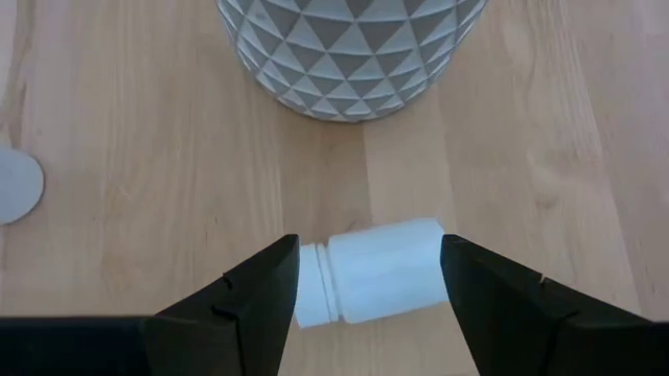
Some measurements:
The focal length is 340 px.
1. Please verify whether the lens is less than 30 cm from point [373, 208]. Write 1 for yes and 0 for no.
1
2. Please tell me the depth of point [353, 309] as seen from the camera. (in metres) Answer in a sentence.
From the lens, point [353, 309] is about 0.145 m away.
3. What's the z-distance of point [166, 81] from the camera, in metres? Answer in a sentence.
In this image, the depth of point [166, 81] is roughly 0.194 m.
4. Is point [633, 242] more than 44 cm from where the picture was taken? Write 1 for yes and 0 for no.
0
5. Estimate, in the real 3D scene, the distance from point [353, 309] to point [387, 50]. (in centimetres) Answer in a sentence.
Measured in 3D, the distance from point [353, 309] to point [387, 50] is 10.5 cm.
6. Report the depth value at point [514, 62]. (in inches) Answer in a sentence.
The camera sees point [514, 62] at a depth of 8.2 in.
